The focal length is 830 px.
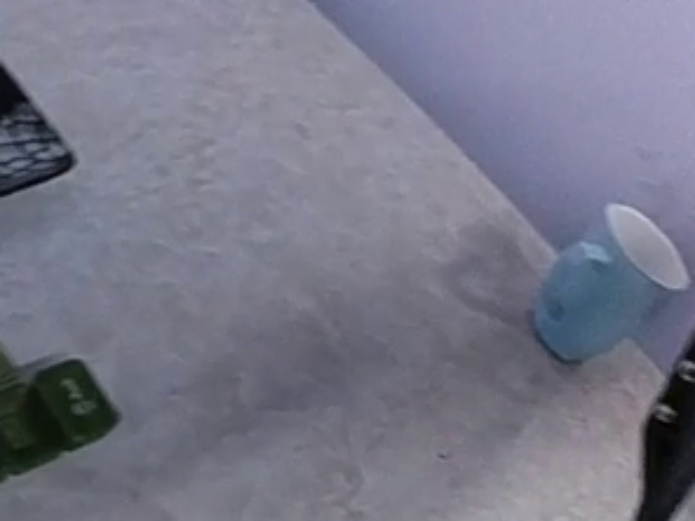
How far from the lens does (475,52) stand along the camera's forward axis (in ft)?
2.761

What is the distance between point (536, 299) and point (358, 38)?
0.421 meters

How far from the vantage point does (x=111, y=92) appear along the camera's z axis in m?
0.580

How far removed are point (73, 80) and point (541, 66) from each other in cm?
45.8

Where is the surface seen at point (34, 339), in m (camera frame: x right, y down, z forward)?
(-0.162, 0.040, 0.408)

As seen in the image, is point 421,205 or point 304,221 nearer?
point 304,221

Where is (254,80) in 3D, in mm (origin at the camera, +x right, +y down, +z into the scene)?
(-76, -152, 687)

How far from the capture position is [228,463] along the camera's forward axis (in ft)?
1.373

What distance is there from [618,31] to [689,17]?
71mm

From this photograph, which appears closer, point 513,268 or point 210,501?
point 210,501

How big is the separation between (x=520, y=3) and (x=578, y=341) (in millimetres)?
363

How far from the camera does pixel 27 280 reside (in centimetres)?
43.0

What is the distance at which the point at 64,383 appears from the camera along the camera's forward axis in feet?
1.213

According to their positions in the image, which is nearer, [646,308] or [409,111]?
[646,308]

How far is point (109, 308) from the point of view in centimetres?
44.6

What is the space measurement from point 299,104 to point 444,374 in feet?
0.895

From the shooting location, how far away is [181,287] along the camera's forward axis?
1.592ft

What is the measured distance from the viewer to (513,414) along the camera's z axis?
56.5 cm

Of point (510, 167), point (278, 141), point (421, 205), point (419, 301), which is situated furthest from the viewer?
point (510, 167)

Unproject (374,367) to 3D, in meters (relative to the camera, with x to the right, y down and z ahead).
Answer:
(0.017, 0.068, 0.526)

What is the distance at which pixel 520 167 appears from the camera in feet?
2.774

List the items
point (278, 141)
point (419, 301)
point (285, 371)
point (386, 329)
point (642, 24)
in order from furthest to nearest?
point (642, 24)
point (278, 141)
point (419, 301)
point (386, 329)
point (285, 371)

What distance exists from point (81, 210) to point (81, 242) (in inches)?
1.12
